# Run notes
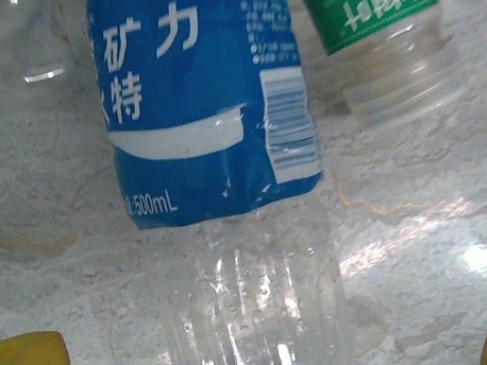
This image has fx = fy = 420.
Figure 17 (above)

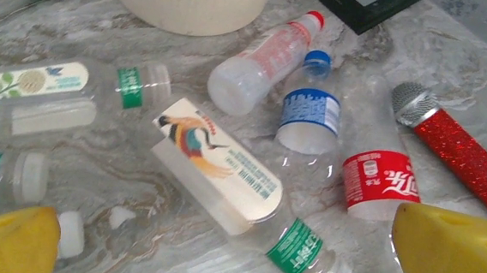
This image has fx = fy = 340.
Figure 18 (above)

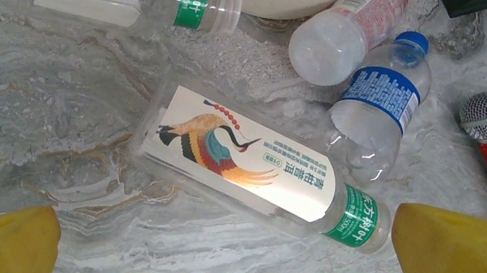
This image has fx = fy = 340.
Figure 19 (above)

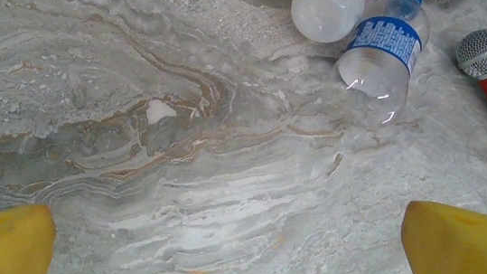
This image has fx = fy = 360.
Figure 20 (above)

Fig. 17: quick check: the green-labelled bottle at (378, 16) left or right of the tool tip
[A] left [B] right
B
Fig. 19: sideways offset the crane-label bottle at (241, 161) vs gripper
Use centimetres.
1.0 centimeters right
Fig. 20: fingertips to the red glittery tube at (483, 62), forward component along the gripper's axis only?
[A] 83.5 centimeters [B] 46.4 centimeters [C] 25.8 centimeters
C
